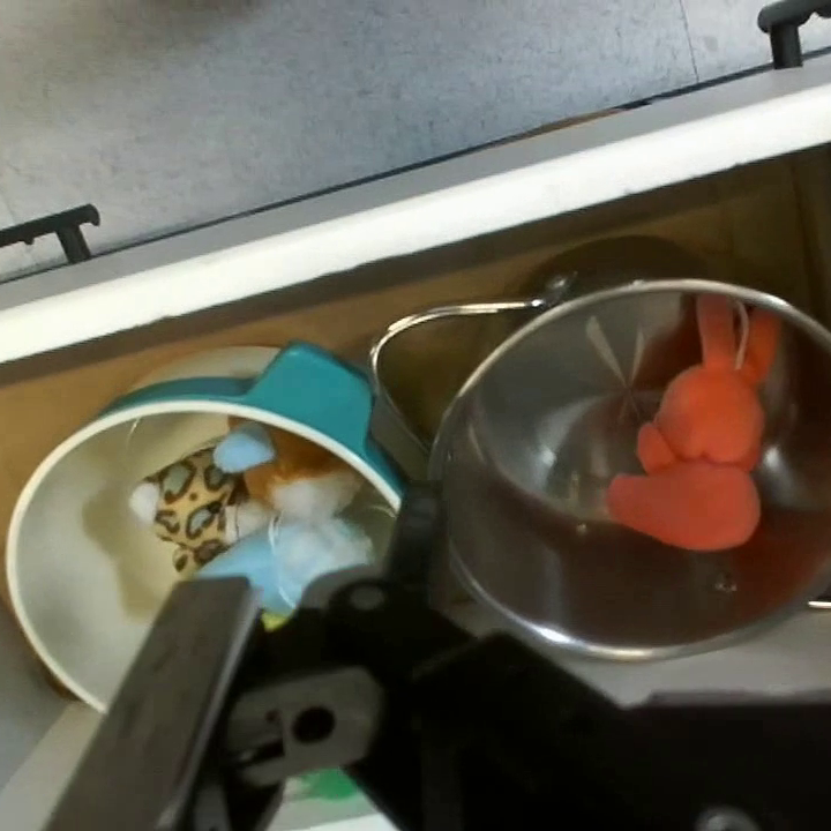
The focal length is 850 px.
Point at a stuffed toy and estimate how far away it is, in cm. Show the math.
Pixel: (195, 506)
Endpoints: (167, 466), (228, 546)
Apparent span = sqrt((228 - 167)^2 + (546 - 466)^2) = 101 px
Actual span: about 3.2 cm
Distance = focal length * actual span / apparent span = 850 * 3.2 / 101 = 26.9 cm
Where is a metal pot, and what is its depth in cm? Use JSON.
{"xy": [615, 596], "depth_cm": 27.7}
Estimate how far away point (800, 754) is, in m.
0.080
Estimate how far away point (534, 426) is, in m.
0.273
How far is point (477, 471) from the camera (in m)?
0.266
